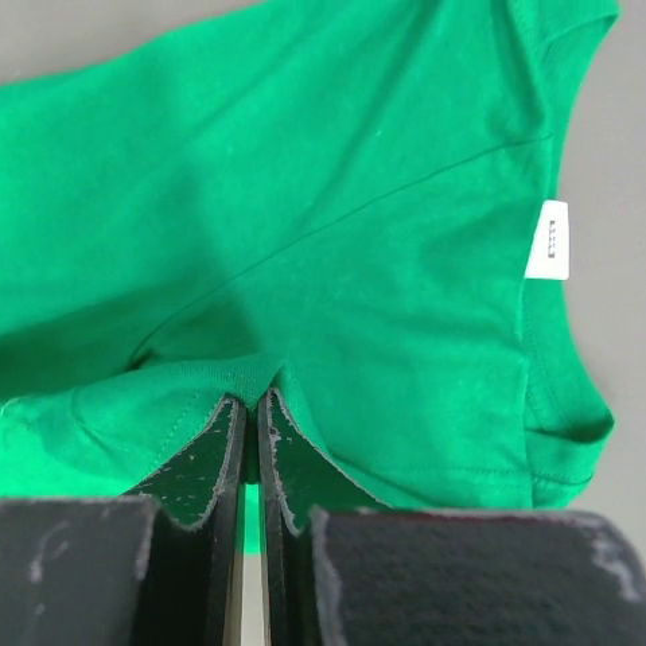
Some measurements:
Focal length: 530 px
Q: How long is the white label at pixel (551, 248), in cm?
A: 3.1 centimetres.
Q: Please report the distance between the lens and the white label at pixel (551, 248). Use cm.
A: 21.1 centimetres.
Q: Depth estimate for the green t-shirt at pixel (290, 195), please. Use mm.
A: 210 millimetres.
